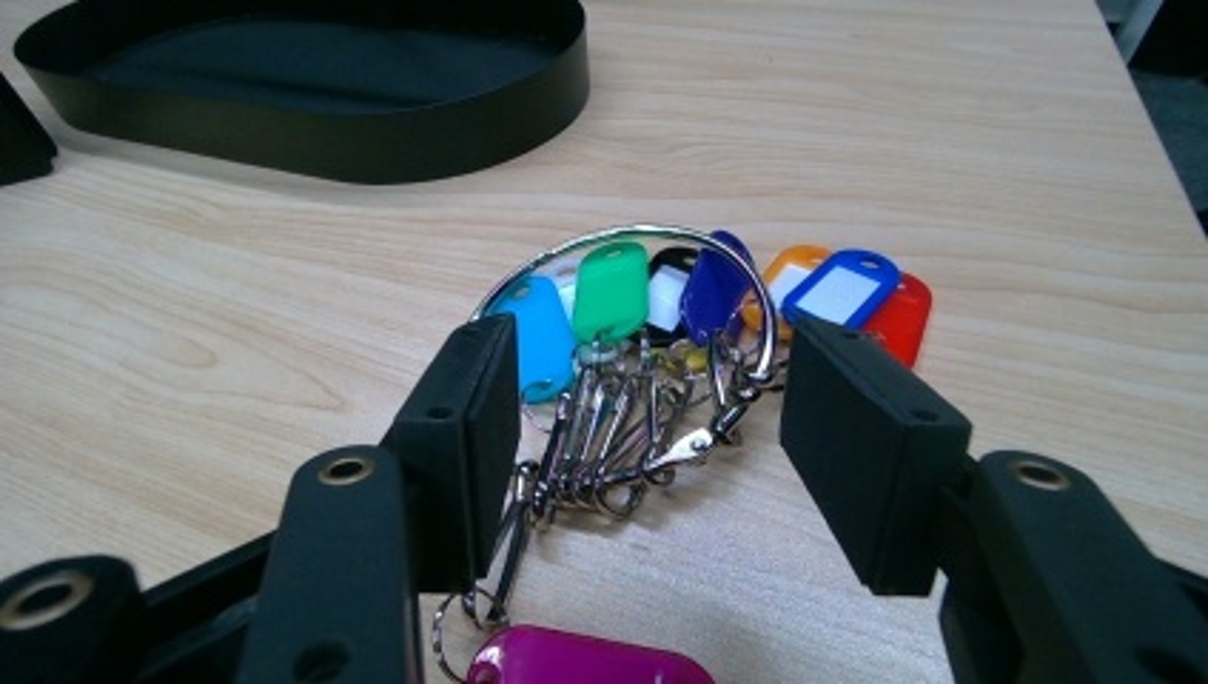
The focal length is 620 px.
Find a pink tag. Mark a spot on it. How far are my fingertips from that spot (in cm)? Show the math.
Where the fingertips would meet: pixel (651, 377), depth ≈ 11.2 cm
Pink tag: pixel (531, 654), depth ≈ 11.4 cm
Ahead = object depth − fingertip depth = 11.4 − 11.2 = 0.2 cm
Right of the fingertips ≈ -2.2 cm
Down from the fingertips ≈ 5.1 cm
Distance = √(ahead² + right² + down²) = √(0.2² + (-2.2)² + 5.1²) = 5.6 cm
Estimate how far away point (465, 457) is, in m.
0.073
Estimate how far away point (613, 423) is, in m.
0.148
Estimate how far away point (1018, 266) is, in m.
0.193
